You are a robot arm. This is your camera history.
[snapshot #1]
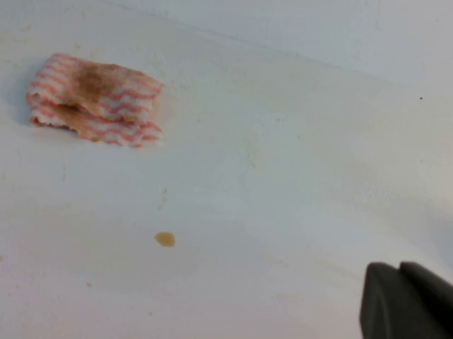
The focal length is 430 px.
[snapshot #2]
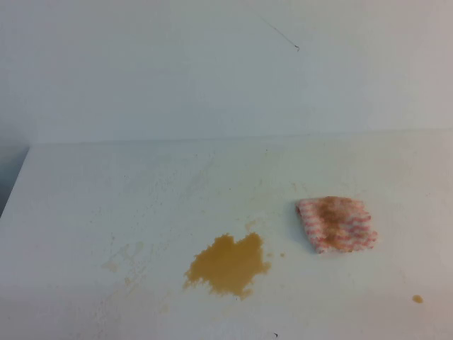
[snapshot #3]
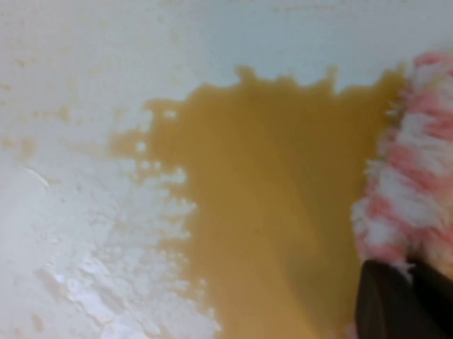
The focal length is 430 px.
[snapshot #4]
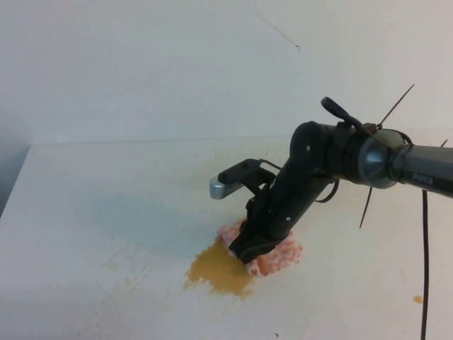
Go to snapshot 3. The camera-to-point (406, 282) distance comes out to 0.100 metres.
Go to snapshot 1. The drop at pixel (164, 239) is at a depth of 0.305 metres.
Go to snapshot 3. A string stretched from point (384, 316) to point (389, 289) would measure 0.012 metres.
